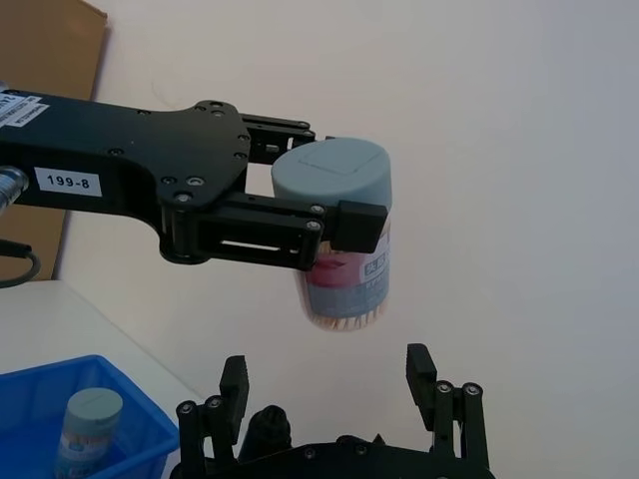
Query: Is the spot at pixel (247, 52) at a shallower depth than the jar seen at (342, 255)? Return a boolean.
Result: false
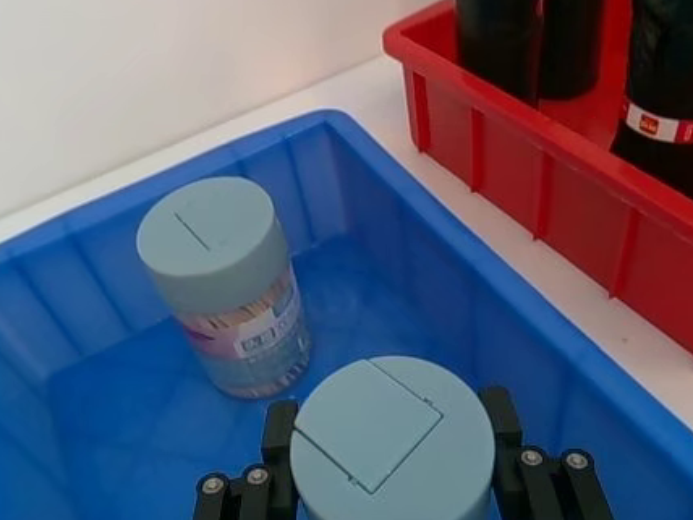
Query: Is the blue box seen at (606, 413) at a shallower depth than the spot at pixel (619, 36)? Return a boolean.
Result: true
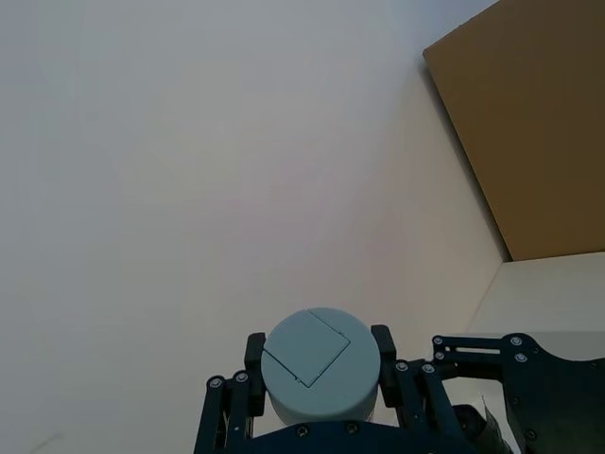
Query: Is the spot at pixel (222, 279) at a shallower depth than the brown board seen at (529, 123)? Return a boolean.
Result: true
